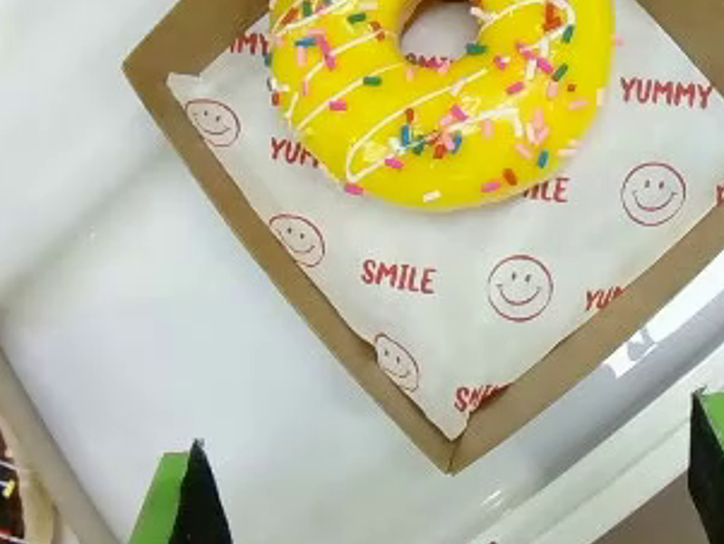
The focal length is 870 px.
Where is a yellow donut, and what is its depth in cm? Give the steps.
Location: (458, 136)
Opposite edges: (270, 37), (612, 37)
Size in pixels = 612 - 270 = 342 px
Actual size ≈ 8.8 cm
Depth = focal length * actual size / size in pixels = 870 * 8.8 / 342 = 22.4 cm
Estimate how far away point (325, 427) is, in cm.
23.8
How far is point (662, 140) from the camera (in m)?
0.229
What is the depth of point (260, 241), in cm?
22.4
